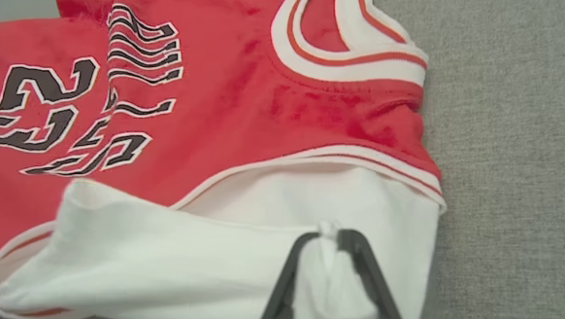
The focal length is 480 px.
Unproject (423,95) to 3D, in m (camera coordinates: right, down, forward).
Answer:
(0.064, -0.028, 0.216)

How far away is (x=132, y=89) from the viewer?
11.39 inches

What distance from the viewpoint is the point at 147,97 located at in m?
0.279

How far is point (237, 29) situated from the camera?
0.982 feet

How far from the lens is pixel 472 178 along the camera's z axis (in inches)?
7.09

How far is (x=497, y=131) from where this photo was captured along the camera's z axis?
18.9 cm

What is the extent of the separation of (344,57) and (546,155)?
105 mm

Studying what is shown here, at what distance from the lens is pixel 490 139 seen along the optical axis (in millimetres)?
188

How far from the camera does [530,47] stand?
0.214 meters

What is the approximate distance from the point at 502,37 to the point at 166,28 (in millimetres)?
212

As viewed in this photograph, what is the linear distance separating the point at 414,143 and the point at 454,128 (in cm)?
2.0

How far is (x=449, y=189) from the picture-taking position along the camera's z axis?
18.0 cm

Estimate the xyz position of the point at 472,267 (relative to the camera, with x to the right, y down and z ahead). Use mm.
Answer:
(65, 37, 158)

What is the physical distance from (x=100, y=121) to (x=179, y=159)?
78mm

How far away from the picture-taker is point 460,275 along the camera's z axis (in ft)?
0.518

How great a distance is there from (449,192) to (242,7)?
19.4cm

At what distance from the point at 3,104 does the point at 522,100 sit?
324 mm

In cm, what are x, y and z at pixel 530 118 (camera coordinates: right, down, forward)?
(9.9, -1.7, 18.8)
